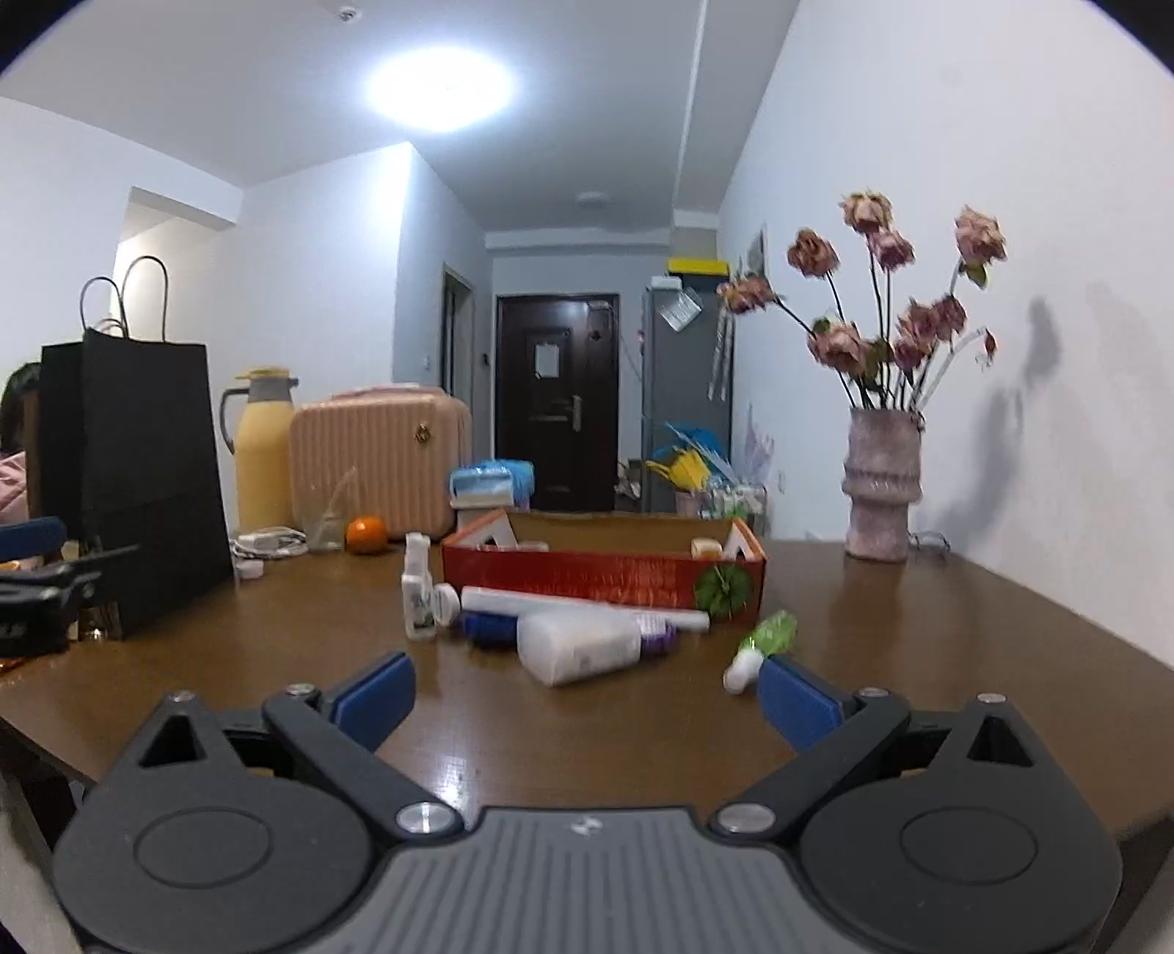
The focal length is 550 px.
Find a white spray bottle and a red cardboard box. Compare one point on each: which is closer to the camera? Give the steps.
White spray bottle: pixel (419, 588), depth ≈ 45.8 cm
Red cardboard box: pixel (602, 577), depth ≈ 52.6 cm
Depths: 45.8 < 52.6
Answer: white spray bottle
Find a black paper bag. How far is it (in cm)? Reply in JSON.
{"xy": [140, 470], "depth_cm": 44.9}
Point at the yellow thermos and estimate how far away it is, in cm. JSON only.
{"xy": [265, 448], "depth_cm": 80.9}
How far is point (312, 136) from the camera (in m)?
2.240
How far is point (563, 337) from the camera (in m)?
4.837
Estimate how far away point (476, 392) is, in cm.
457.2
